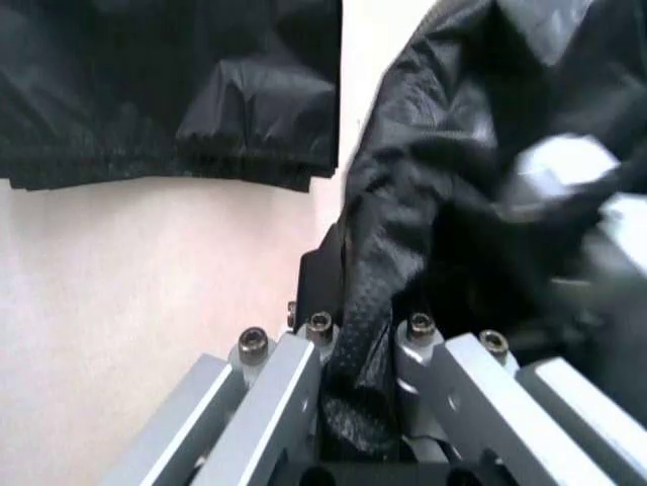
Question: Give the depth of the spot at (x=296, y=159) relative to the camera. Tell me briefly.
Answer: 348 millimetres, roughly.

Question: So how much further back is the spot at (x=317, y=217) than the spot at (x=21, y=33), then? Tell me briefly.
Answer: Something like 211 millimetres.

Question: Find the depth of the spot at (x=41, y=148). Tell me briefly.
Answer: 251 millimetres, roughly.

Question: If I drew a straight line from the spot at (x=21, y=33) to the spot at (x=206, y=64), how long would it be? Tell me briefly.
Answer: Straight line: 134 millimetres.

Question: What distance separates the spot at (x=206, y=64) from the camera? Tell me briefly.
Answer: 317 millimetres from the camera.

